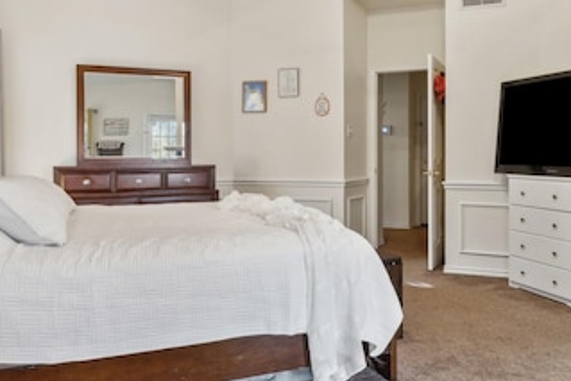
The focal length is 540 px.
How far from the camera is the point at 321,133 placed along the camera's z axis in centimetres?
517

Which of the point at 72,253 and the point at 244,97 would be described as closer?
the point at 72,253

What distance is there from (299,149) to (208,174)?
0.91 m

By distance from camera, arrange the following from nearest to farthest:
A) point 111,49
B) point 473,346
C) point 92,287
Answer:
point 92,287 < point 473,346 < point 111,49

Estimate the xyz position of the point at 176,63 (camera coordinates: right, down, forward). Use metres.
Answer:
(-1.05, -1.24, 5.20)

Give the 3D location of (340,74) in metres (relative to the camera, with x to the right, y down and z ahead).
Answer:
(0.54, -1.12, 5.05)

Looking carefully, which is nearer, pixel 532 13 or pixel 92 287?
pixel 92 287

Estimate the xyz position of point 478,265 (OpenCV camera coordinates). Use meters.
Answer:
(1.66, 0.63, 4.62)

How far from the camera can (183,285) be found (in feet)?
6.69

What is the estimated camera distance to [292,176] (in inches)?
209

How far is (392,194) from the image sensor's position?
7549 millimetres

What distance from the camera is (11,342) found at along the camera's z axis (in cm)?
189

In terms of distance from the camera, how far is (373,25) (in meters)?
5.66

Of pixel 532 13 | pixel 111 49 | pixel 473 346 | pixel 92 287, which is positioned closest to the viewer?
pixel 92 287

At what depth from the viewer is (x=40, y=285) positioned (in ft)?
6.28

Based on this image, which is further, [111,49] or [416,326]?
[111,49]

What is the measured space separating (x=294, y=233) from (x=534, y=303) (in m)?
2.30

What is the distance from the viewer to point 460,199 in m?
4.67

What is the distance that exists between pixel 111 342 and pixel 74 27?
373cm

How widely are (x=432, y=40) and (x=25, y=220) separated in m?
4.48

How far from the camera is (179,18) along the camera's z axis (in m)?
5.17

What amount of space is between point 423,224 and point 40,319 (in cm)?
634

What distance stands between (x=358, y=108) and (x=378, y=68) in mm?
542
